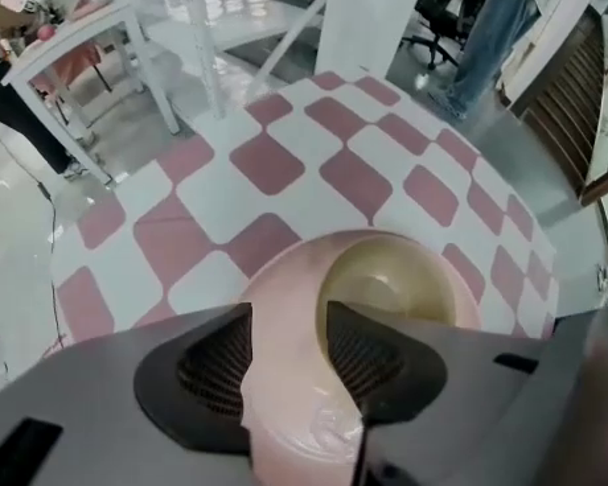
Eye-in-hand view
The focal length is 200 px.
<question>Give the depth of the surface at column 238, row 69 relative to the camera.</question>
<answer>It's 93.6 centimetres away.</answer>
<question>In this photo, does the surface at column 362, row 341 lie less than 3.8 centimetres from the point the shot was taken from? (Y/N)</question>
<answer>N</answer>
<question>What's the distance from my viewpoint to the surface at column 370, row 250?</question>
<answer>I'd say 17.6 centimetres.</answer>
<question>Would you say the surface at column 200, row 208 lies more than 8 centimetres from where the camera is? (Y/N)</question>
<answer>Y</answer>
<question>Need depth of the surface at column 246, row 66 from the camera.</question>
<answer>About 95.0 centimetres from the camera.</answer>
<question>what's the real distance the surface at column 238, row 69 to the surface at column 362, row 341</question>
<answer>Around 149.6 centimetres, point to point.</answer>
